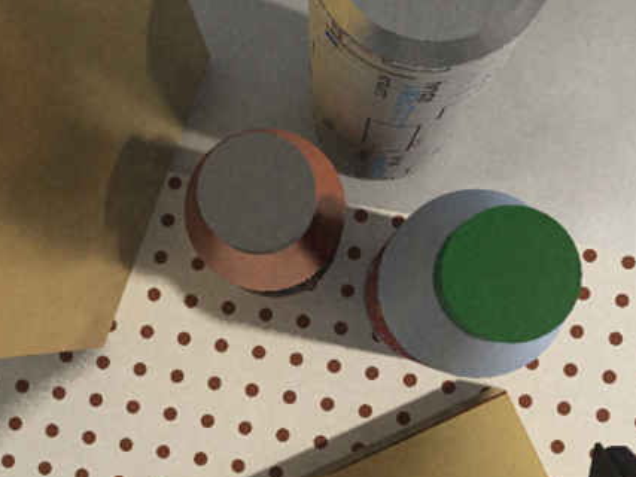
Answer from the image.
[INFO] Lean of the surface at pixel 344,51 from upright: 0 deg
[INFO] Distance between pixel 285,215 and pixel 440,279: 4 cm
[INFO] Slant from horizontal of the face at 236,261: 62 deg
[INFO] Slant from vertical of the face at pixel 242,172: 90 deg
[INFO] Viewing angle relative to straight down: 6 deg
